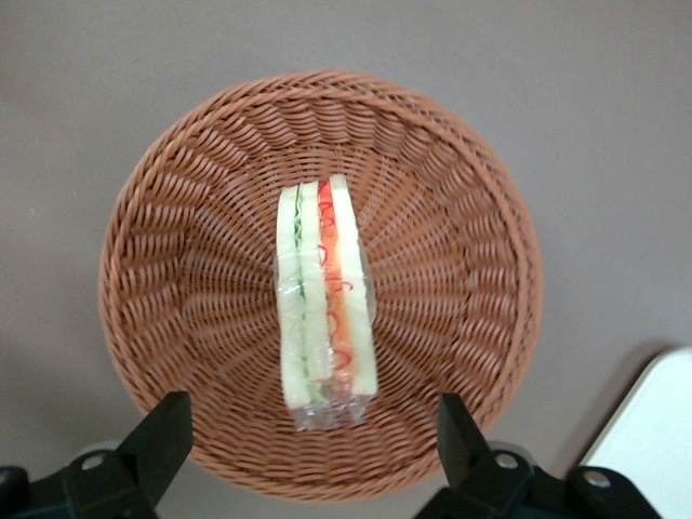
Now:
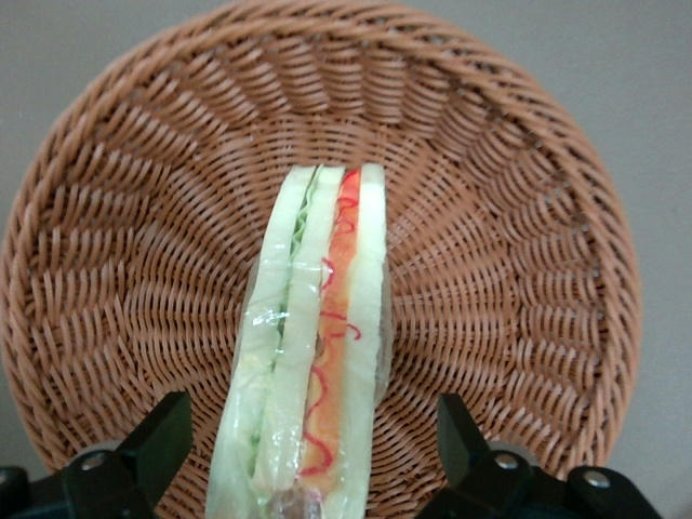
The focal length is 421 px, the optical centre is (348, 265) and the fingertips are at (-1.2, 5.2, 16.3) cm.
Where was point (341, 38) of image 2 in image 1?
[296, 99]
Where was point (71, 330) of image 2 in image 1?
[154, 338]
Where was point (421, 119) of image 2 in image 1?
[362, 136]
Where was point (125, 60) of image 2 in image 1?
[157, 143]
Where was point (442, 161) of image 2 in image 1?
[385, 160]
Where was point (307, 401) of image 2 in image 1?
[329, 331]
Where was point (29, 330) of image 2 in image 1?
[129, 342]
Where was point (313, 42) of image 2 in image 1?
[277, 105]
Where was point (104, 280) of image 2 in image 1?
[166, 299]
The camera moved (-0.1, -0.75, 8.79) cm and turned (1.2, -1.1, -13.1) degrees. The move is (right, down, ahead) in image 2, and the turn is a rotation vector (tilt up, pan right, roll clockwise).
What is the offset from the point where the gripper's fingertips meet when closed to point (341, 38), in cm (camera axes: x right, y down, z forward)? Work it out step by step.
Same point in image 1: (296, 99)
Lens distortion: small
Without the rotation = (296, 99) rotated by (-1.2, 1.1, 13.1) degrees = (342, 103)
Shift in y = 103 - 38 = 65 px
Pixels from centre = 103 - 265 = -162 px
Depth = (focal length * move down - pixels from centre * move ahead) / shift = (421 * (-0.75) - (-162) * 8.79) / 65 = (-315.75 - (-1423.98)) / 65 = 1108.23 / 65 = 17.0 cm
Right of the camera = (x - centre x) * depth / focal length = (341 - 348) * 17.0 / 421 = -0.3 cm
Down from the camera = (y - centre y) * depth / focal length = (38 - 265) * 17.0 / 421 = -9.2 cm
From the fingertips = (right, down, depth) - fingertips = (-0.3, -9.2, 17.0) - (-1.2, 5.2, 16.3) = (0.9, -14.4, 0.7) cm
Would closing now pinch that exact spot? no
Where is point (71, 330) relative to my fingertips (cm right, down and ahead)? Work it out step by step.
Same point in image 1: (154, 338)
Lens distortion: small
Without the rotation = (154, 338) rotated by (-1.2, 1.1, 13.1) degrees = (151, 302)
Shift in x = 151 - 71 = 80 px
Pixels from centre = 151 - 348 = -197 px
Depth = (focal length * move right - pixels from centre * move ahead) / shift = (421 * (-0.1) - (-197) * 8.79) / 80 = (-42.1 - (-1731.63)) / 80 = 1689.53 / 80 = 21.1 cm
Right of the camera = (x - centre x) * depth / focal length = (71 - 348) * 21.1 / 421 = -13.9 cm
Down from the camera = (y - centre y) * depth / focal length = (330 - 265) * 21.1 / 421 = 3.3 cm
From the fingertips = (right, down, depth) - fingertips = (-13.9, 3.3, 21.1) - (-1.2, 5.2, 16.3) = (-12.7, -1.9, 4.8) cm
Would closing now pinch that exact spot? no
